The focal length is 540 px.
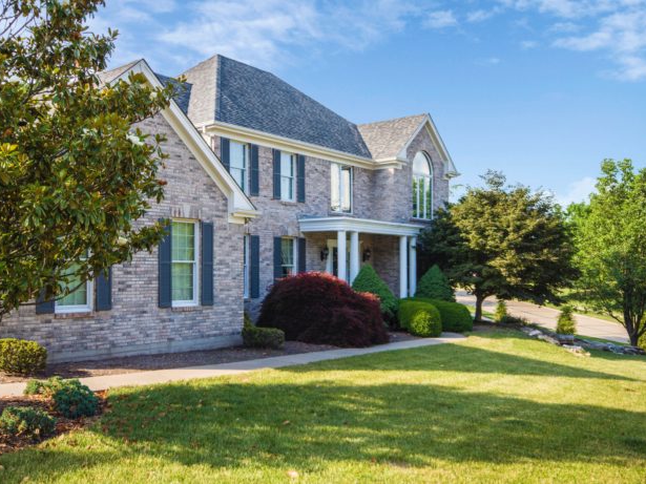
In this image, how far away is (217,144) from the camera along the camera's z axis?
17005 millimetres

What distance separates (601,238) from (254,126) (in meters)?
19.3

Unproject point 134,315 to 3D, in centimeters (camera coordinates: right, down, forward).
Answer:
(-415, 162, 1183)

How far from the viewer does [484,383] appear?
10.4 metres

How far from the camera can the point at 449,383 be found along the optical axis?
10.1 m

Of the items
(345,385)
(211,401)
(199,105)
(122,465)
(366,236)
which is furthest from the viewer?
(366,236)

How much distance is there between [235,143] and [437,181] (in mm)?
12414

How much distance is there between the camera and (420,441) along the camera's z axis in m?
6.34

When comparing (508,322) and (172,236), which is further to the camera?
(508,322)

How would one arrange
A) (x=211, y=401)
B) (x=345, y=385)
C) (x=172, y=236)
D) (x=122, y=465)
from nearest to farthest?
(x=122, y=465)
(x=211, y=401)
(x=345, y=385)
(x=172, y=236)

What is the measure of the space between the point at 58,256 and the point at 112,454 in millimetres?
2301

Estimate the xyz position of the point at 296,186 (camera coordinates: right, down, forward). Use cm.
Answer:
(-97, -204, 1982)

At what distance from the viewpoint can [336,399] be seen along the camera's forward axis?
8.26 meters

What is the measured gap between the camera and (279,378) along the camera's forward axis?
9.70 m

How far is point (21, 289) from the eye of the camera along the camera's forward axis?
546cm

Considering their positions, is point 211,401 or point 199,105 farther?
point 199,105

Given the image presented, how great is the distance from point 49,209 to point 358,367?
24.8ft

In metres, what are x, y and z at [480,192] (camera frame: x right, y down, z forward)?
(6.80, -2.13, 23.67)

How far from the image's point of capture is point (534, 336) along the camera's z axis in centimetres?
2077

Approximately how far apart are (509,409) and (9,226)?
23.7 ft

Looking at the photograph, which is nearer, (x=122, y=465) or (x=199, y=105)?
(x=122, y=465)

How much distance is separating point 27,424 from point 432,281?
1850cm

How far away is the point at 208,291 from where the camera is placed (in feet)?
43.7
